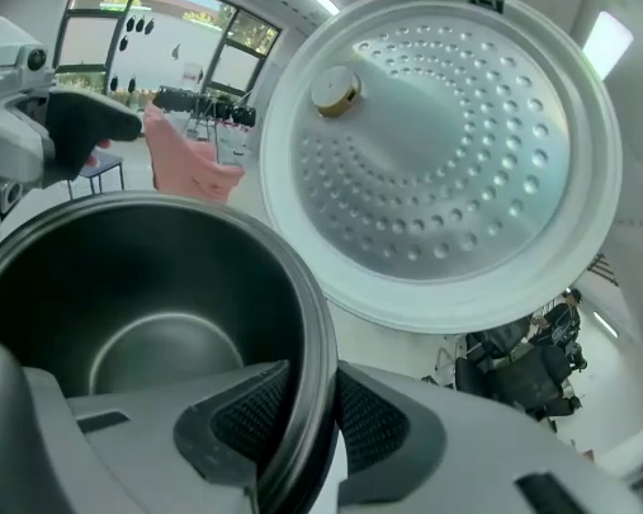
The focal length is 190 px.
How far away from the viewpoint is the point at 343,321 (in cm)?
159.7

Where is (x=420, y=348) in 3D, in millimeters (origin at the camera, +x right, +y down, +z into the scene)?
(1083, 980, 1823)

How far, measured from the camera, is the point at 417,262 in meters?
0.116

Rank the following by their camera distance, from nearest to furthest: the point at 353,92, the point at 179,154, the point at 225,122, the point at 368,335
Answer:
the point at 353,92
the point at 179,154
the point at 368,335
the point at 225,122

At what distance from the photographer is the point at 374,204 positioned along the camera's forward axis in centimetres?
12.5

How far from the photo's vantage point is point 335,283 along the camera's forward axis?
0.135 m

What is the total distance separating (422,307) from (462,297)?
26 mm

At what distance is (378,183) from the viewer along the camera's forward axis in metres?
0.123

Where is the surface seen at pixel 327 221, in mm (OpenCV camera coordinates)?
(5, -27, 142)

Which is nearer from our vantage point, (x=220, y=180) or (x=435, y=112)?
(x=435, y=112)

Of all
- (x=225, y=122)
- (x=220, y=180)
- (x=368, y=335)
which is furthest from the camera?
(x=225, y=122)

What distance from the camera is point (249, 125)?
8.034 feet

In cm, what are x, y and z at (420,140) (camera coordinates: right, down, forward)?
(6.5, -7.7, 10.8)

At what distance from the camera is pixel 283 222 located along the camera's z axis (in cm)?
15.2

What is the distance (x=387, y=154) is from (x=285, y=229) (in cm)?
9.3

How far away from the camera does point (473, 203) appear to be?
100 millimetres

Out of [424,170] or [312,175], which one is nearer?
[424,170]

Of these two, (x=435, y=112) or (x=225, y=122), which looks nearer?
(x=435, y=112)

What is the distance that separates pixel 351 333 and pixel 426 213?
1.605 meters

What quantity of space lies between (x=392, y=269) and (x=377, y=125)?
0.102 m

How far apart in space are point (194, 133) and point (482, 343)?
14.302ft

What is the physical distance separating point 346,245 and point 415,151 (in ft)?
0.261

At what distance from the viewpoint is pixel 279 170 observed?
0.152 meters
